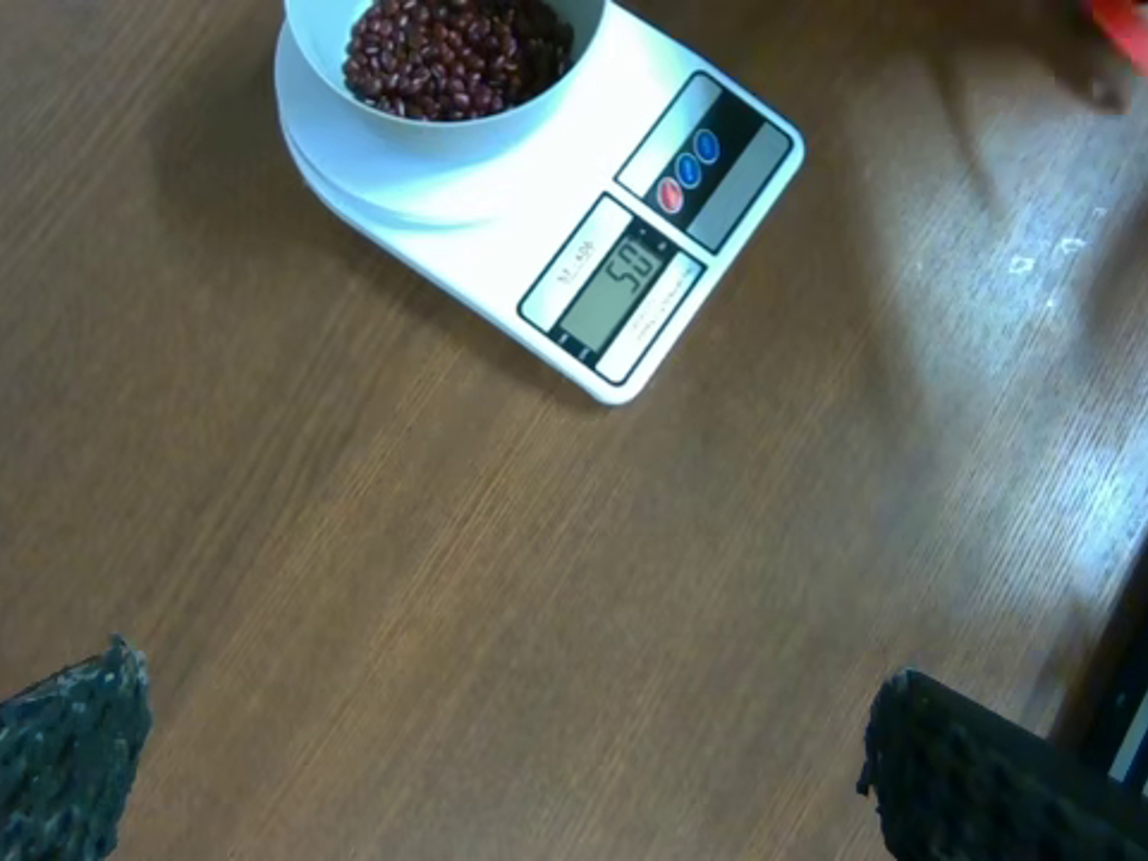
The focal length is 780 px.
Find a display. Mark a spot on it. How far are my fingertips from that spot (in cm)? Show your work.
Where the fingertips would meet: at (512, 706), depth ≈ 9.5 cm
Display: at (623, 278), depth ≈ 33.1 cm
Forward = object depth − fingertip depth = 33.1 − 9.5 = 23.6 cm
Right of the fingertips ≈ 4.4 cm
Down from the fingertips ≈ -9.9 cm
Distance = √(forward² + right² + down²) = √(23.6² + 4.4² + (-9.9)²) = 26.0 cm
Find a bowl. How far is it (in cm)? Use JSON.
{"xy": [419, 139], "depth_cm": 29.3}
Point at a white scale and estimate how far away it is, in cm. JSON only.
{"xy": [579, 235], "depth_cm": 33.1}
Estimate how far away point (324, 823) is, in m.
0.307
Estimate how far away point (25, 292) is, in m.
0.352
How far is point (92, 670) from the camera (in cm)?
8.7
